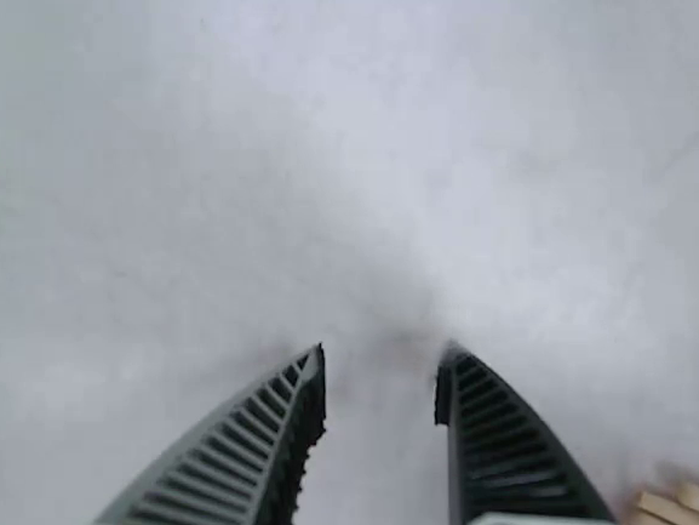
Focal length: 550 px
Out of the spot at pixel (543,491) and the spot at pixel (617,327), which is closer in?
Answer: the spot at pixel (543,491)
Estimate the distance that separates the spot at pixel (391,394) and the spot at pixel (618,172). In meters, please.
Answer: 0.064 metres
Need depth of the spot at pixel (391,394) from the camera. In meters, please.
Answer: 0.119 metres
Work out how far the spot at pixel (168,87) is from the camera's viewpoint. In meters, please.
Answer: 0.104 metres
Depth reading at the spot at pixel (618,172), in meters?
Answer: 0.109 metres
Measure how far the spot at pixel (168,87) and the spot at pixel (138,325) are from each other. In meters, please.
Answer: 0.048 metres
